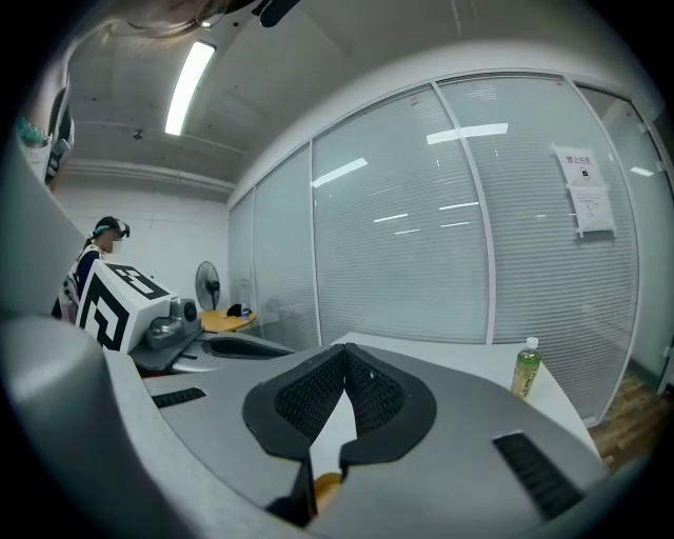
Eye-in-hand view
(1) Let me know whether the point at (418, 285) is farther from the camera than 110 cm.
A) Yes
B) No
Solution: B)
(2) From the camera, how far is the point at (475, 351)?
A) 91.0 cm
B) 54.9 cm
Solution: B)
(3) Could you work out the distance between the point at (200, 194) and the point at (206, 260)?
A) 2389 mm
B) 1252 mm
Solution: B)
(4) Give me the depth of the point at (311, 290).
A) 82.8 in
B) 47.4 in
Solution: B)
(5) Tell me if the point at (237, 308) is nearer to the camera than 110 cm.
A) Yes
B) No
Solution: B)
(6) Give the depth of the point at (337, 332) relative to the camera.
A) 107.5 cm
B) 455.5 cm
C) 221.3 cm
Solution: A)
